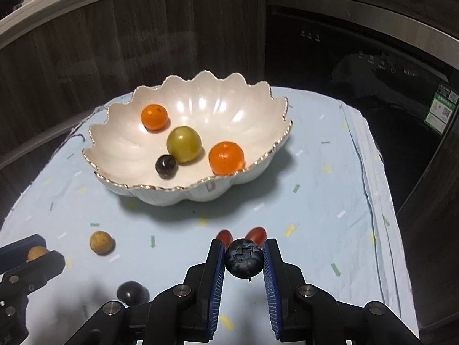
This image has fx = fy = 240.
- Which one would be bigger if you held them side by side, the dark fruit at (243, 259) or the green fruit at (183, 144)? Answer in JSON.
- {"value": "green fruit"}
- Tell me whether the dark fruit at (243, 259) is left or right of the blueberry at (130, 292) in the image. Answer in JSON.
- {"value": "right"}
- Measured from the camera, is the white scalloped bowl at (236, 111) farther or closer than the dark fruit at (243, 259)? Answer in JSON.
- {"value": "farther"}
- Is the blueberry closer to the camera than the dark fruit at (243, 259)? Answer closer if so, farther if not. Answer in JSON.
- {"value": "farther"}
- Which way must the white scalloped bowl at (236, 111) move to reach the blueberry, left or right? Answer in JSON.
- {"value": "left"}
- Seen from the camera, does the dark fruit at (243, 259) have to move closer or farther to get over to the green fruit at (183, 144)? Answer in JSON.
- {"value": "farther"}
